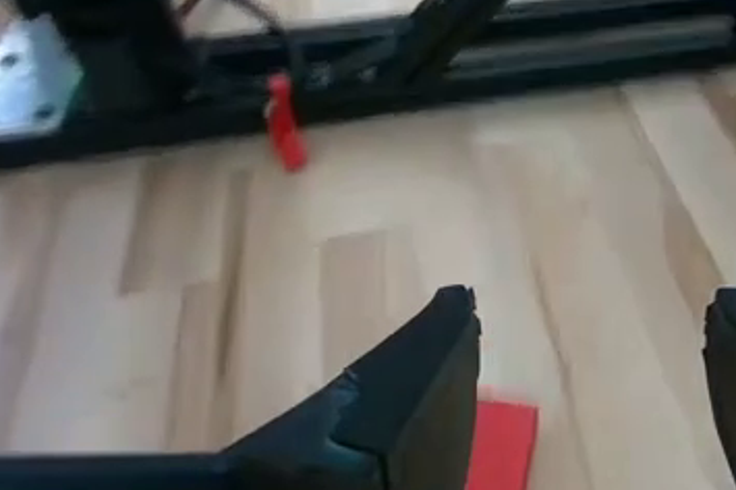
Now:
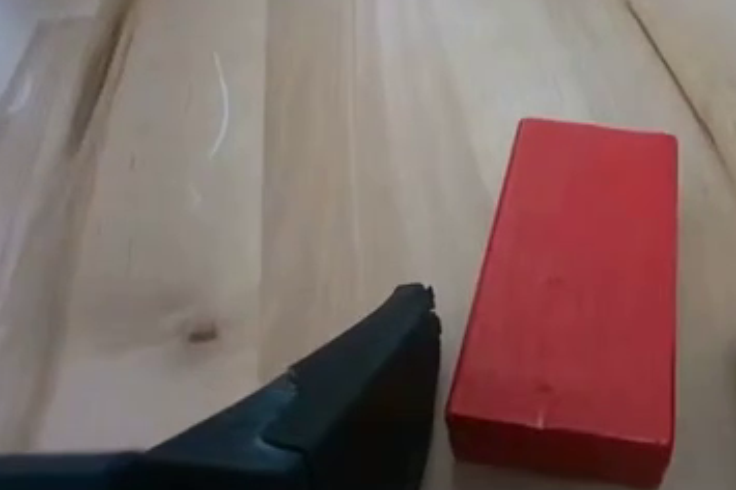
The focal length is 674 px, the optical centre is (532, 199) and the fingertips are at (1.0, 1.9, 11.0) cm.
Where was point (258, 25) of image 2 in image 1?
[315, 291]
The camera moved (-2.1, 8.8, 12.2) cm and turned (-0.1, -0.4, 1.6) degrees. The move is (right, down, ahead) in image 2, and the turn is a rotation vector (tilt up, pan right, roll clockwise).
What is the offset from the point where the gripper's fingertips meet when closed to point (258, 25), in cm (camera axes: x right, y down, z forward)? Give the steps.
In image 1: (315, 291)
Lens distortion: small
Without the rotation = (315, 291) rotated by (0.1, 0.4, -1.6) degrees = (323, 296)
Shift in y = 296 - 25 = 271 px
Pixels from centre = 296 - 199 = 97 px
Depth = (focal length · move down - pixels from centre · move ahead) / shift = (674 · 8.8 - 97 · 12.2) / 271 = (5931.2 - 1183.4) / 271 = 4747.8 / 271 = 17.5 cm
Right of the camera = (x - centre x) · depth / focal length = (258 - 532) · 17.5 / 674 = -7.1 cm
Down from the camera = (y - centre y) · depth / focal length = (25 - 199) · 17.5 / 674 = -4.5 cm
From the fingertips = (right, down, depth) - fingertips = (-7.1, -4.5, 17.5) - (1.0, 1.9, 11.0) = (-8.1, -6.4, 6.5) cm
Between the fingers? no
